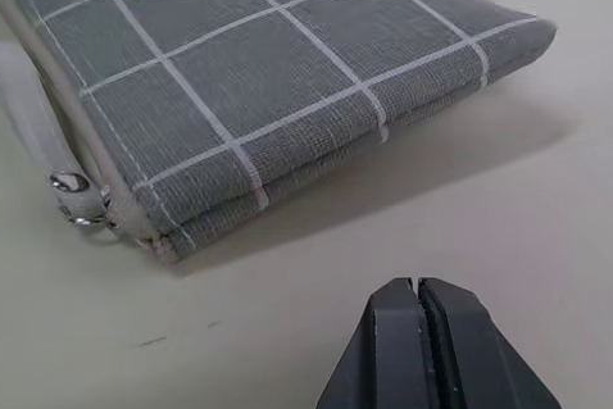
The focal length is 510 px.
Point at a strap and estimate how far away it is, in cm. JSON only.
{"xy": [5, 63], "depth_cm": 14.2}
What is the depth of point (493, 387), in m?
0.06
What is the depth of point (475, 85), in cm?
14.3
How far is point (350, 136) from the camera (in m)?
0.13
